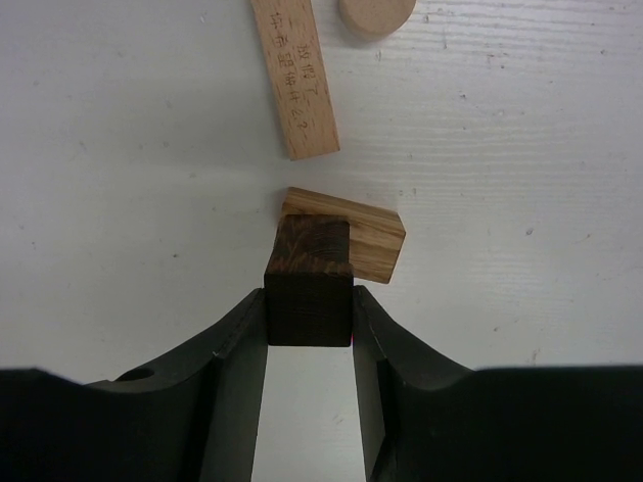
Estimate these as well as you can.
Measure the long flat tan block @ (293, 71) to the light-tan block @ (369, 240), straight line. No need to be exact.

My estimate is 83 millimeters.

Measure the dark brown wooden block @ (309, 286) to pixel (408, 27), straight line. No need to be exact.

My estimate is 129 millimeters.

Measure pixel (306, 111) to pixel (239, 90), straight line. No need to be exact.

My estimate is 36 millimeters.

